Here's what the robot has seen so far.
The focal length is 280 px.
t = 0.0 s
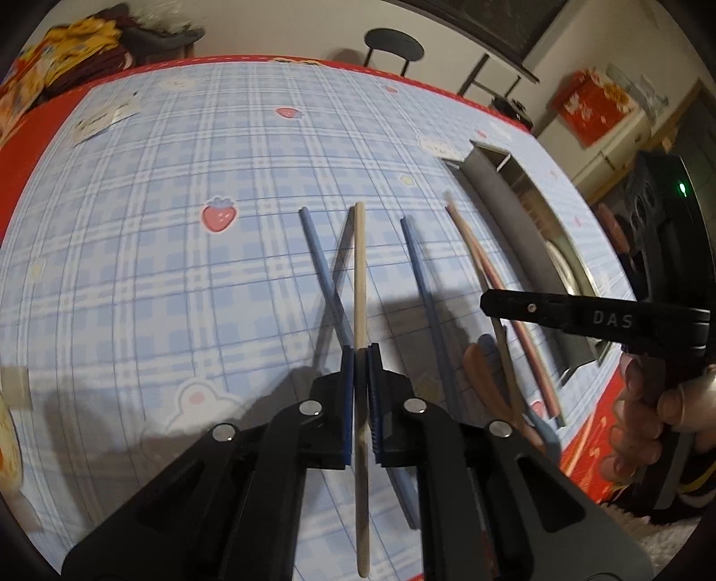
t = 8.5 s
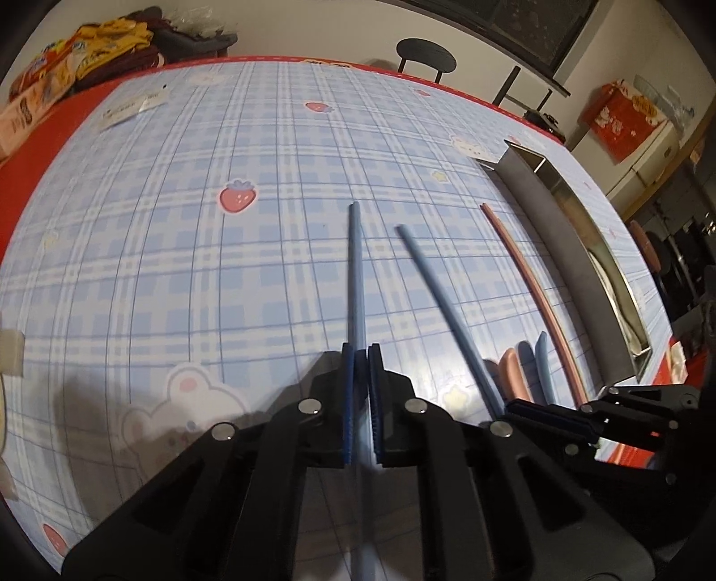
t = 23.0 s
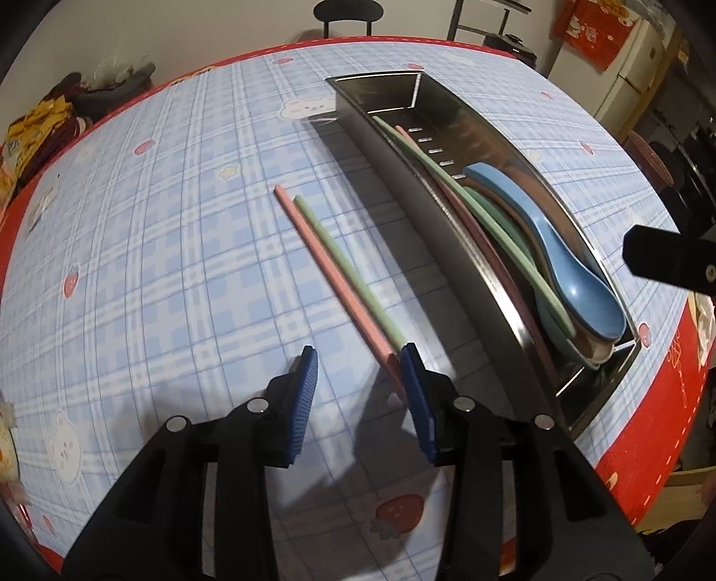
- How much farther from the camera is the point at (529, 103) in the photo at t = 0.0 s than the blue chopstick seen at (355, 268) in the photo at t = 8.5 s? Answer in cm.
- 119.7 cm
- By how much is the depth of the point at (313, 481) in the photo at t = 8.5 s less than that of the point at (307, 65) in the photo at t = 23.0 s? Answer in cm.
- 17.5 cm
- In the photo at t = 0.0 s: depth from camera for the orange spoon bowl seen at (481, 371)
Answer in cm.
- about 16.9 cm
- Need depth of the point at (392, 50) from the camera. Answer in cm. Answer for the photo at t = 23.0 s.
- about 31.5 cm
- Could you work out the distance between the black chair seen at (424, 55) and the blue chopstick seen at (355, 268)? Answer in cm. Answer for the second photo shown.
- about 111.5 cm
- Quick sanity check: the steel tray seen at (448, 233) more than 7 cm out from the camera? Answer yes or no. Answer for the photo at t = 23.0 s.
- yes
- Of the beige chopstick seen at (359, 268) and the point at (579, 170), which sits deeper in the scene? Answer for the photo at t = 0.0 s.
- the point at (579, 170)
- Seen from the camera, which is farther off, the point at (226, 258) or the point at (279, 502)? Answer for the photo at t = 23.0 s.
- the point at (226, 258)
